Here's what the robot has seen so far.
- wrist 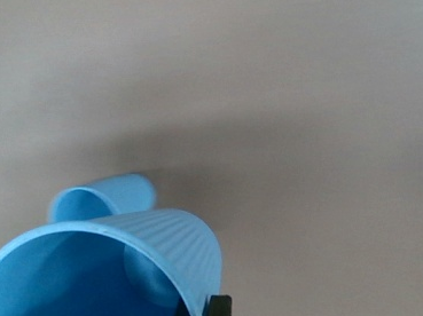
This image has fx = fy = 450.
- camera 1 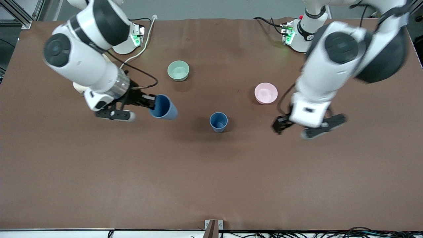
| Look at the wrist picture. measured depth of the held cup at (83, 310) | 0.198 meters |
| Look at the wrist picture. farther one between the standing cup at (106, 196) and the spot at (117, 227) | the standing cup at (106, 196) |
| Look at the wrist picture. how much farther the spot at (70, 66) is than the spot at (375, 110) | 0.095 meters |
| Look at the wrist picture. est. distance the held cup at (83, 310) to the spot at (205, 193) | 0.335 meters |
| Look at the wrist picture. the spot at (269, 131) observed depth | 0.488 meters |
